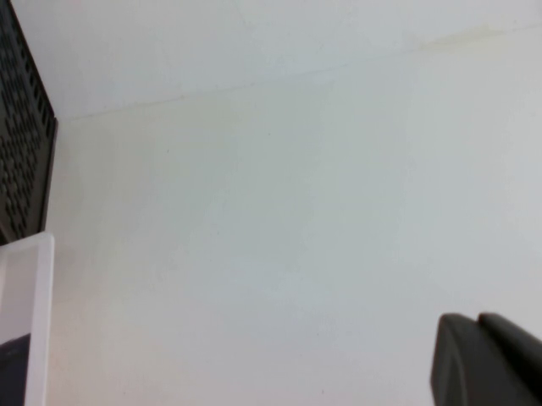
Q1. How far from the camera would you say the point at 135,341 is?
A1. 12.7 inches

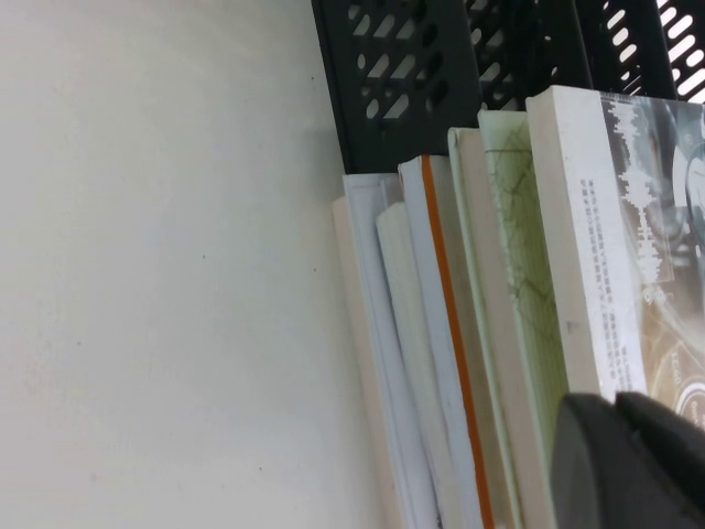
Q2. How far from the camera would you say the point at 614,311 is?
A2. 9.4 inches

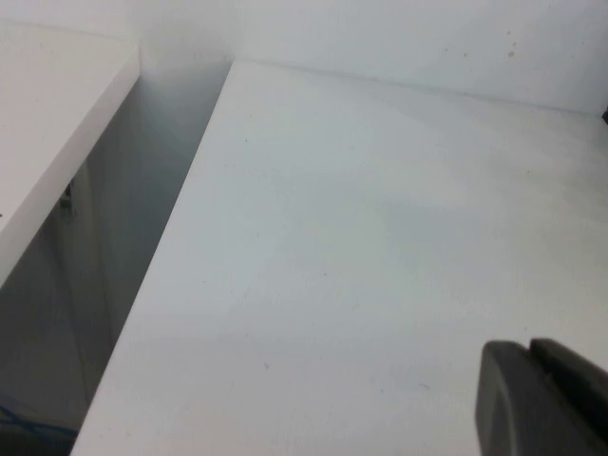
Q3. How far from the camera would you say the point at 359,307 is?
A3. 12.5 inches

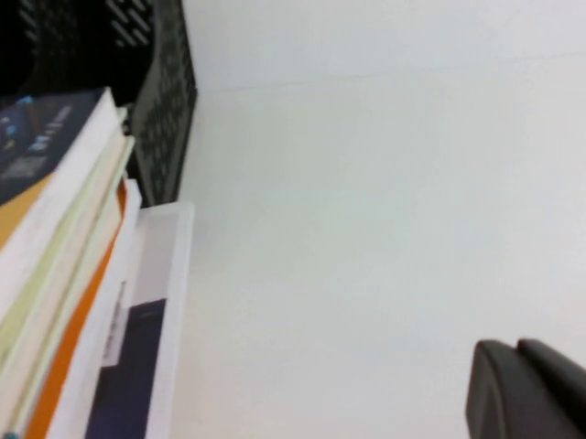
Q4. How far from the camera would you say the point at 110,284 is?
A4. 10.6 inches

